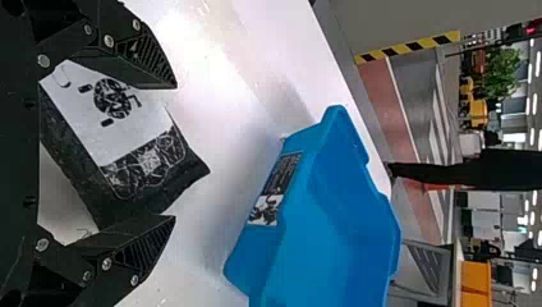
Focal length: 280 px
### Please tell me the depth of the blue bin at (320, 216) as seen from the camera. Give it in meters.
about 0.43 meters

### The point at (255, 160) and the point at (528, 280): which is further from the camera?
the point at (528, 280)

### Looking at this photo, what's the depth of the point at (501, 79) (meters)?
about 8.53 meters

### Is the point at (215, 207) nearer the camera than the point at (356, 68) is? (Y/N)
Y

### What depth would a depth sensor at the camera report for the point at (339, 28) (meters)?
about 2.25 meters

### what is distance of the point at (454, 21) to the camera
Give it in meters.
about 1.93 meters

